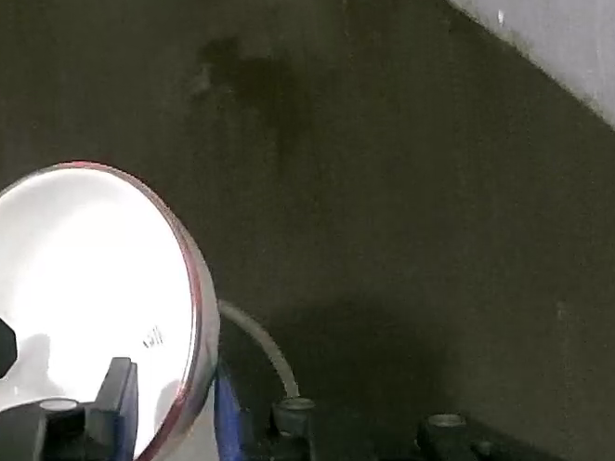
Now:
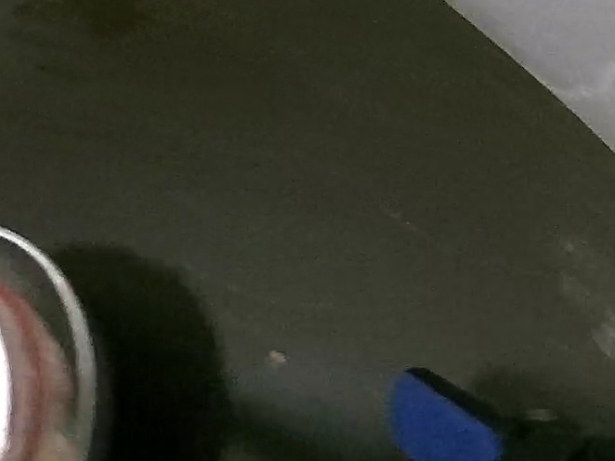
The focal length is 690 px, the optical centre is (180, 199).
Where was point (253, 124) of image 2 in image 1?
[431, 224]
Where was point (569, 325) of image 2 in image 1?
out of view
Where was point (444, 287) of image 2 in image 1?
[608, 380]
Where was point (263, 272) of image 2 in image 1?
[441, 362]
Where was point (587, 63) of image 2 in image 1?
out of view
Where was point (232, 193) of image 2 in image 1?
[412, 288]
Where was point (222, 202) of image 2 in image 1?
[402, 295]
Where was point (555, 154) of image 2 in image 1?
out of view
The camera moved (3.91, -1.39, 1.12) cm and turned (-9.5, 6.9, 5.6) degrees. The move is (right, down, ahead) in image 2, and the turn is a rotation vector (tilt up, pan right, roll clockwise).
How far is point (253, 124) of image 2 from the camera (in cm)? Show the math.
In image 1: (431, 224)
Lens distortion: too large to triangulate
Estimated depth ≈ 25.9 cm
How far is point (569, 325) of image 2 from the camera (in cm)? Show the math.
In image 1: out of view, so can't triangulate
Estimated depth ≈ 17.9 cm
